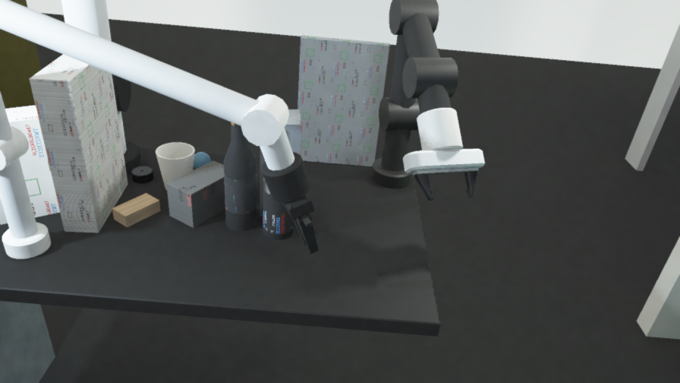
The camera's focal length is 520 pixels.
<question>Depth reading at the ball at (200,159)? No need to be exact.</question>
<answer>46 inches</answer>
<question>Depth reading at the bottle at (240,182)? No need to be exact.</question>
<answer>38 inches</answer>
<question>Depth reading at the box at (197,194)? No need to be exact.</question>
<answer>39 inches</answer>
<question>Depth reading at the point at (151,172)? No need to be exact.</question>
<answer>45 inches</answer>
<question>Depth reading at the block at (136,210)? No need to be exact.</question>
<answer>39 inches</answer>
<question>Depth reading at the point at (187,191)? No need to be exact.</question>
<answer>39 inches</answer>
